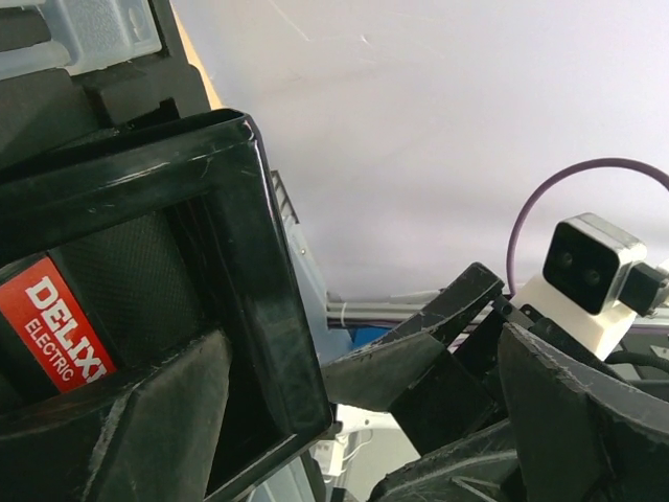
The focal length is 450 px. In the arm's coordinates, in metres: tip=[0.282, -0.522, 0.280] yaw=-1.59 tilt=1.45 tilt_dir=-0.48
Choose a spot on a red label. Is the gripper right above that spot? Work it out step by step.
Red label: at (35, 300)
Going straight down, the gripper lands at: (227, 328)
Gap right in the image ~ -0.071 m
Gap up in the image ~ 0.000 m
Image right, in the arm's axes = (cos(yaw), sin(yaw)) = (cos(-1.59), sin(-1.59)) = (-0.019, -1.000)
Image up, in the arm's axes = (-sin(yaw), cos(yaw)) = (1.000, -0.019)
Move = gap right * image right + gap up * image up = -0.071 * (-0.019, -1.000) + 0.000 * (1.000, -0.019) = (0.001, 0.071) m
New position = tip + move = (0.282, -0.522) + (0.001, 0.071) = (0.283, -0.451) m
Distance to move = sqrt(0.001**2 + 0.071**2) = 0.071 m
Lined up (within 0.02 m)? 0.071 >= 0.02, so no
